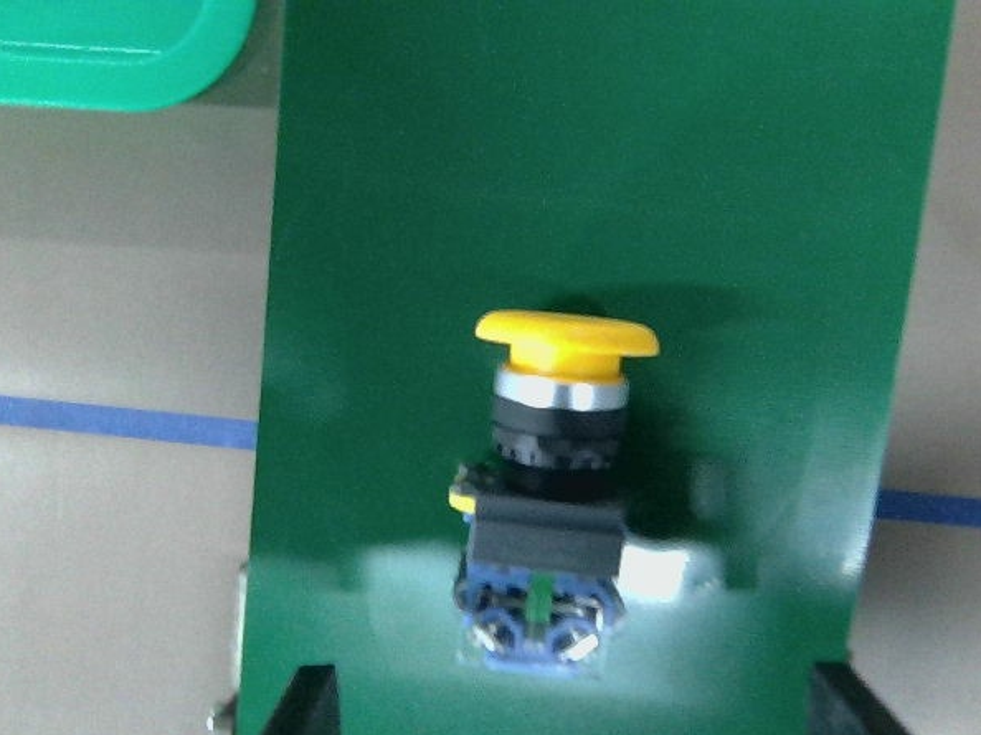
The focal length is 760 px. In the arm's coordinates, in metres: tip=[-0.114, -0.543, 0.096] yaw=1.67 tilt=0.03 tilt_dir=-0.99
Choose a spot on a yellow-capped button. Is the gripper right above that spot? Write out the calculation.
Yellow-capped button: at (575, 347)
Going straight down, the gripper lands at: (573, 657)
Error right in the picture ≈ 0.000 m
Error up in the picture ≈ 0.068 m
Picture right, in the arm's axes = (cos(yaw), sin(yaw)) = (cos(1.67), sin(1.67)) = (-0.099, 0.995)
Picture up, in the arm's axes = (-sin(yaw), cos(yaw)) = (-0.995, -0.099)
Move = error right · picture right + error up · picture up = 0.000 · (-0.099, 0.995) + 0.068 · (-0.995, -0.099) = (-0.068, -0.007) m
Target = tip + move = (-0.114, -0.543) + (-0.068, -0.007) = (-0.182, -0.550) m
Distance to move = √((-0.068)² + (-0.007)²) = 0.068 m
Lined up (within 0.02 m)? 0.068 ≥ 0.02, so no
